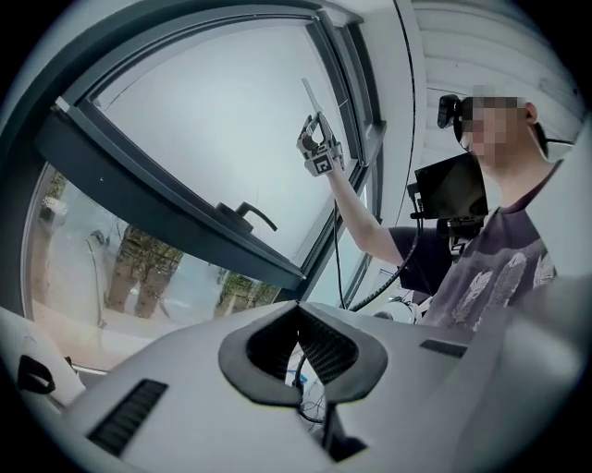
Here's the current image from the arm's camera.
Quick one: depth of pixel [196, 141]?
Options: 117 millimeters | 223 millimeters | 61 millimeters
223 millimeters
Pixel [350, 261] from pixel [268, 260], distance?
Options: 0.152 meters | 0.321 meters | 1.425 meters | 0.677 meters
1.425 meters
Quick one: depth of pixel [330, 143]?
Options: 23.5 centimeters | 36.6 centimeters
36.6 centimeters
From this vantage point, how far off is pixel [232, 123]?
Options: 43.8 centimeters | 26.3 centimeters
26.3 centimeters
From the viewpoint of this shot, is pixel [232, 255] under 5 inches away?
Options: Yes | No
No
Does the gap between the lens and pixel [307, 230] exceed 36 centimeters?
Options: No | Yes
Yes
